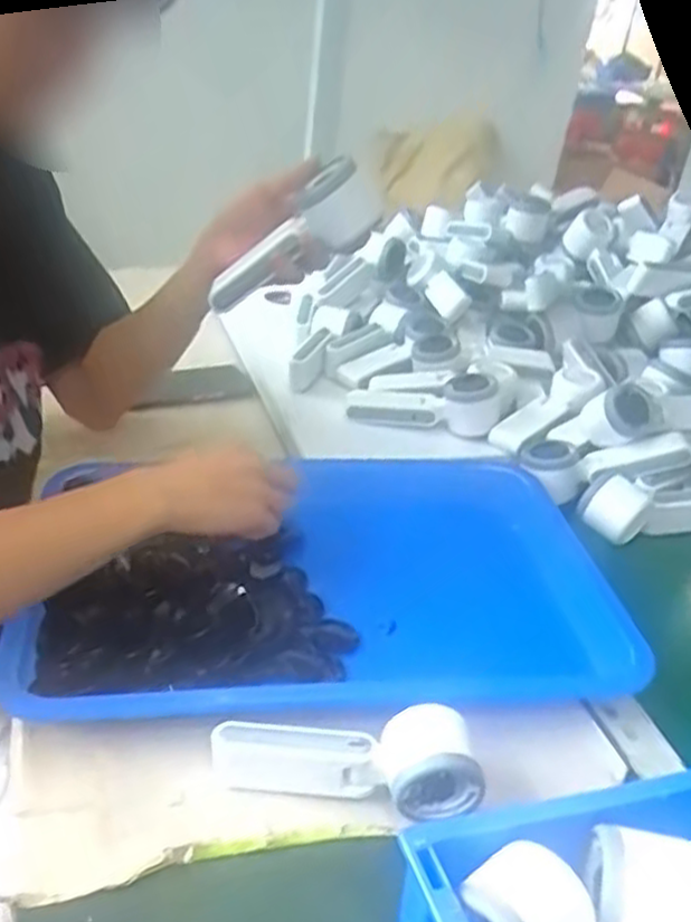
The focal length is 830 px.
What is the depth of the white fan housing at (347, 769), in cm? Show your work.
Endpoints: (217, 779), (473, 755)
Physical size: about 16.6 cm
Size in pixels = sqrt((473 - 217)^2 + (779 - 755)^2) = 257 px
Depth = focal length * physical size / size in pixels = 830 * 16.6 / 257 = 53.6 cm
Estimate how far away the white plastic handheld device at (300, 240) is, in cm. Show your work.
Endpoints: (216, 314), (362, 169)
Physical size: about 16.3 cm
Size in pixels = sqrt((362 - 216)^2 + (314 - 169)^2) = 206 px
Depth = focal length * physical size / size in pixels = 830 * 16.3 / 206 = 65.7 cm
